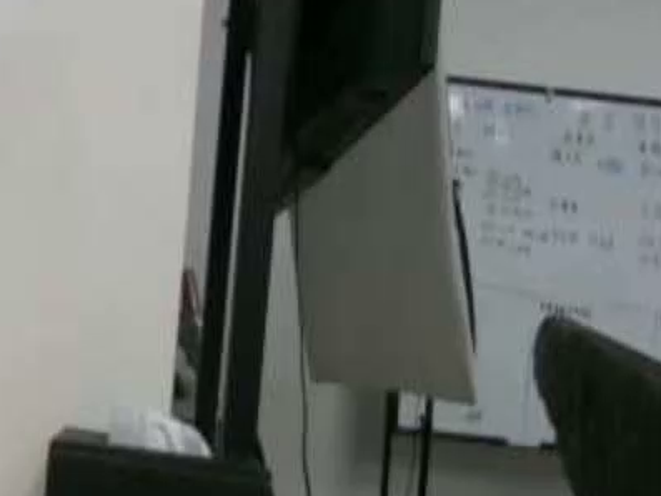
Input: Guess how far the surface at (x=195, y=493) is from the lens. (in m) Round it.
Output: 0.70 meters
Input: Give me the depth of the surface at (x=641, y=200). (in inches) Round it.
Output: 125 inches
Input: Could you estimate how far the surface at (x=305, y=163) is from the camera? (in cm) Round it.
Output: 117 centimeters
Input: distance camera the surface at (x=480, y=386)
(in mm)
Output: 3022 millimeters
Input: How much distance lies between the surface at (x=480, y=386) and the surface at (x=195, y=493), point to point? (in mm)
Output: 2416 millimeters
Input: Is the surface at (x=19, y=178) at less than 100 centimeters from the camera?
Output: yep
